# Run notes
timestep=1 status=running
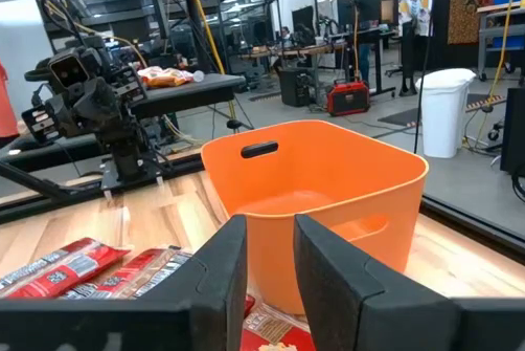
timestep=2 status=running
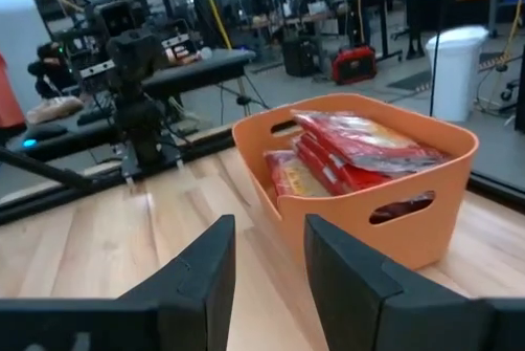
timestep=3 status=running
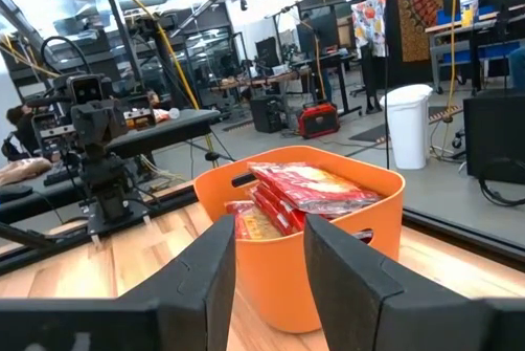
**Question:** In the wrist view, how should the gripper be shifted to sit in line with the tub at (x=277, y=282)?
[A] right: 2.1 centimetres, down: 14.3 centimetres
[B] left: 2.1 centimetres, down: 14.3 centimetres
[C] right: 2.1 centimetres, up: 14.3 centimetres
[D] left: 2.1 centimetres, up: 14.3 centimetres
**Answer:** [A] right: 2.1 centimetres, down: 14.3 centimetres

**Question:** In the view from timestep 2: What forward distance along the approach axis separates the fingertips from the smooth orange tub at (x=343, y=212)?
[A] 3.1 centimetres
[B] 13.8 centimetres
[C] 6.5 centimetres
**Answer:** [B] 13.8 centimetres

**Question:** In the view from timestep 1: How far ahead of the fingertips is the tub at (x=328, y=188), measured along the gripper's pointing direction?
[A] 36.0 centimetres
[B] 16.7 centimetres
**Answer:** [A] 36.0 centimetres

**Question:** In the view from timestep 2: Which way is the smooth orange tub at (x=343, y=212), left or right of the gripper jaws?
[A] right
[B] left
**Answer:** [A] right

